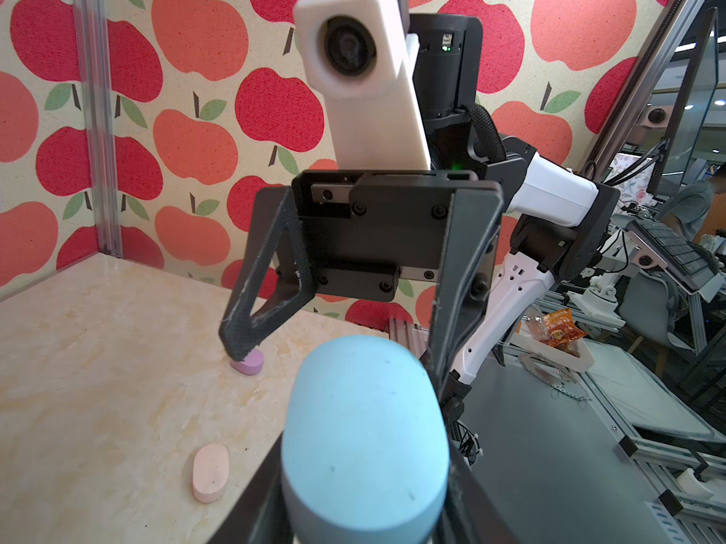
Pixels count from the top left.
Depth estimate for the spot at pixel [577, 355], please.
About 854 mm.
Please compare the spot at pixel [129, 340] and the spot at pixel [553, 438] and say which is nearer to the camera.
Looks like the spot at pixel [129, 340].
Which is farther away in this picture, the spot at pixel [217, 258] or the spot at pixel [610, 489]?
Farther: the spot at pixel [217, 258]
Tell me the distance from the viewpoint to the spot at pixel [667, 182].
Looks like 516 mm.
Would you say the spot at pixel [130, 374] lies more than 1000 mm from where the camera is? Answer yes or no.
no
